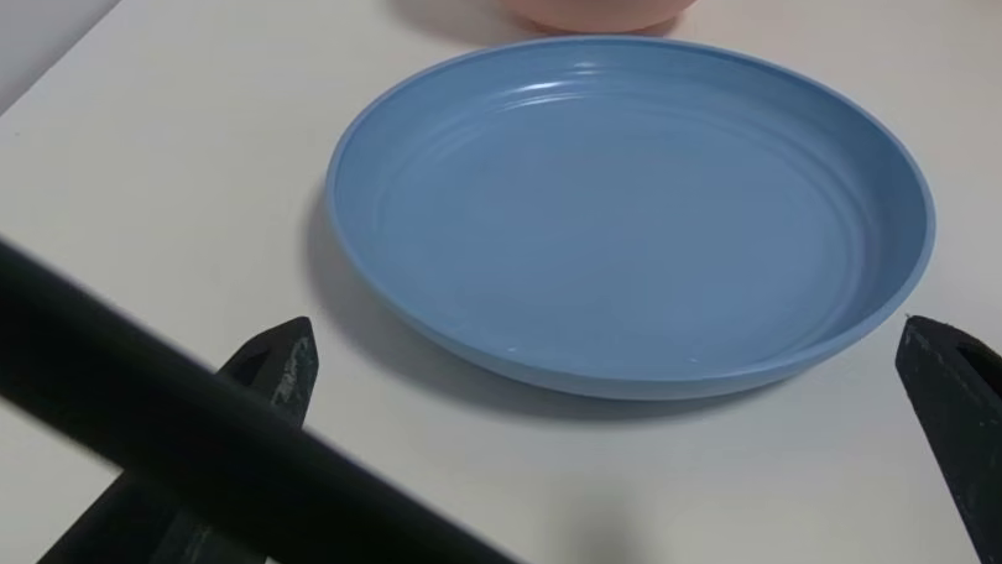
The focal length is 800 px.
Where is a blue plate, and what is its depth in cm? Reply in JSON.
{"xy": [629, 210], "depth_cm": 29.4}
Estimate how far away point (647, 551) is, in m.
0.201
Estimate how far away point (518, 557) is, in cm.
19.9
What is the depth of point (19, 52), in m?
0.371
